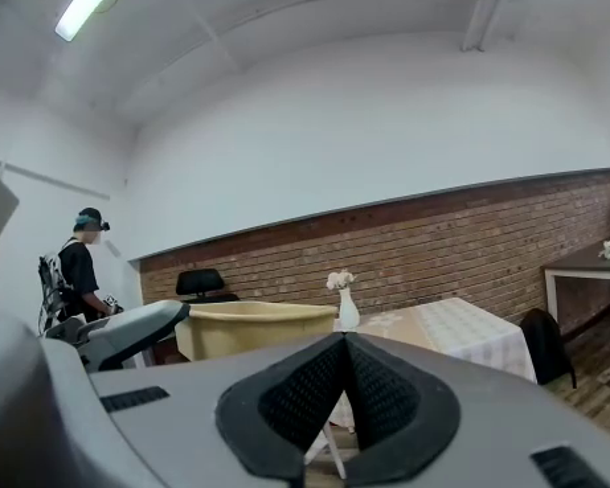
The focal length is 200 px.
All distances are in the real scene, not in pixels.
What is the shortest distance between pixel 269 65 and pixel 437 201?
1986 millimetres

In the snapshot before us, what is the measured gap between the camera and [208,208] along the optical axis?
1.602 m

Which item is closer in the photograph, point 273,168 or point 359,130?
point 359,130

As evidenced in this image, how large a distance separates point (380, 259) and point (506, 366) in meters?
0.948

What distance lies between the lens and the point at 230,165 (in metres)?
1.560

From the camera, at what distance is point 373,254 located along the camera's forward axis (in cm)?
129.4

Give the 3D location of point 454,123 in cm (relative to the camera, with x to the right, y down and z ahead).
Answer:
(102.9, -86.3, 102.4)

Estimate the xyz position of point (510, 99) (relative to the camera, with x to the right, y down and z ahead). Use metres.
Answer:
(1.600, -1.180, 0.853)

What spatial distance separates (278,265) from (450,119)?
5.488 feet

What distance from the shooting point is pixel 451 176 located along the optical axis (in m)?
1.028

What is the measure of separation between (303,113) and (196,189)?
1.109 meters

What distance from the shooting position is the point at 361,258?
4.323 feet

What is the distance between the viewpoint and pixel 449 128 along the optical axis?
1038 millimetres

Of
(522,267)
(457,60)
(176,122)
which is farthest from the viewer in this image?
(176,122)

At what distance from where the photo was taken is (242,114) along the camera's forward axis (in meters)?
1.580

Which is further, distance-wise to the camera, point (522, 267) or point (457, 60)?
point (457, 60)

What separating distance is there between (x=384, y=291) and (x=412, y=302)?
0.203 meters

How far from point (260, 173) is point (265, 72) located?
111.4cm

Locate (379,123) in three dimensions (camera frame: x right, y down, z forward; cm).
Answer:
(49.7, -85.5, 120.2)

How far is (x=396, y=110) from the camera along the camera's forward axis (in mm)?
1167

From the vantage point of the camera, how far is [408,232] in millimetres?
1228

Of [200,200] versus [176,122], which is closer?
[200,200]

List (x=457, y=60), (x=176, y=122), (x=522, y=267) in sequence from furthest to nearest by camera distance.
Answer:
(x=176, y=122) → (x=457, y=60) → (x=522, y=267)
